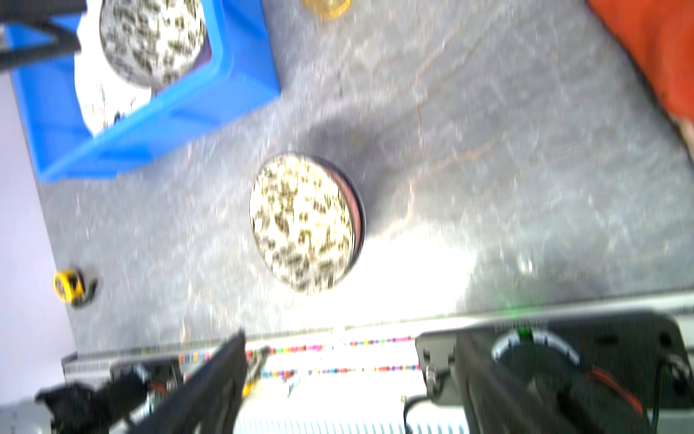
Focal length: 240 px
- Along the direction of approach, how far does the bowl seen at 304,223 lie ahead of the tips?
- 17.1 cm
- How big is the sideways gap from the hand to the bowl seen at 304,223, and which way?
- Left by 4.8 cm
